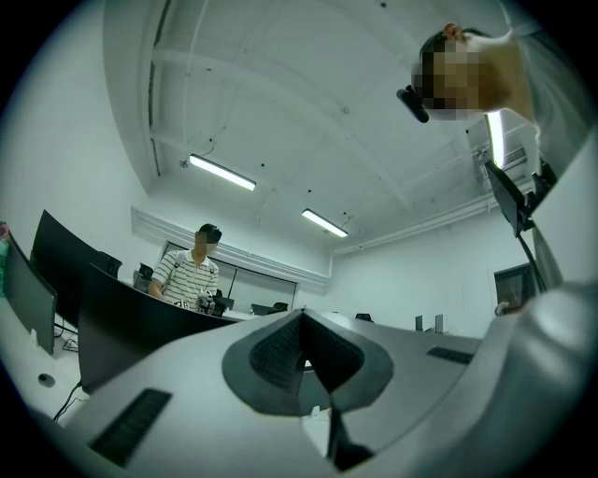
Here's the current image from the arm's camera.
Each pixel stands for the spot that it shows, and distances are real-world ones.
A straight line from the spot at x=256, y=273 to the spot at x=256, y=210 would be 1.69 m long.
Looking at the spot at x=256, y=273 and the spot at x=293, y=133, the camera sits closer to the spot at x=293, y=133.
Relative to the camera, the spot at x=286, y=231 sits at a depth of 3.98 m.
Of the two, the spot at x=415, y=254 and the spot at x=302, y=139, the farther is the spot at x=415, y=254.
